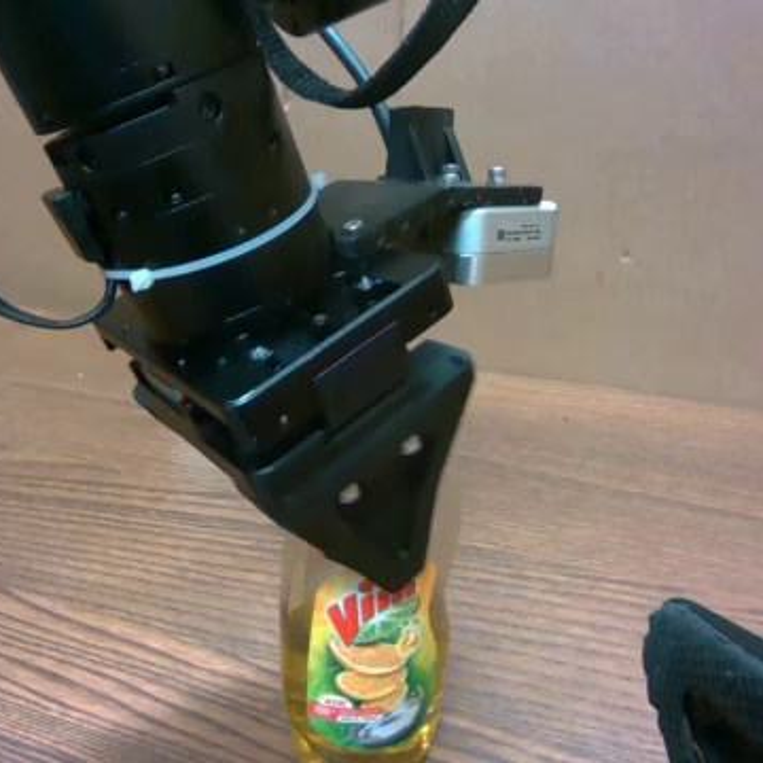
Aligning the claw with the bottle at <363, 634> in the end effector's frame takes 0.01 meters right and 0.10 meters down.
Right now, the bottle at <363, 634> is 0.14 meters from the gripper tips.
